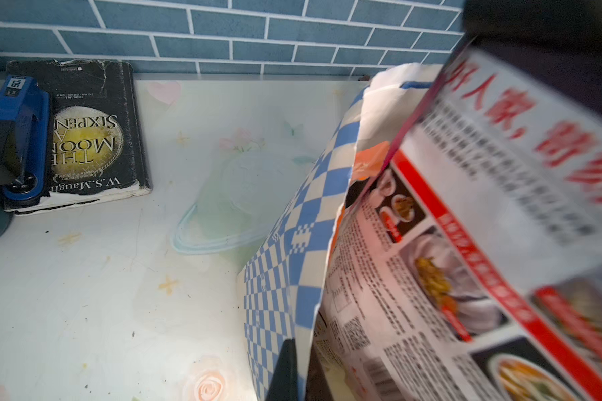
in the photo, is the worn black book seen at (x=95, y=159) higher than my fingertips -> Yes
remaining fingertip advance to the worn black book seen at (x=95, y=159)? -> ~0.244m
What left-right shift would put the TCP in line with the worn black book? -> Left by 0.276m
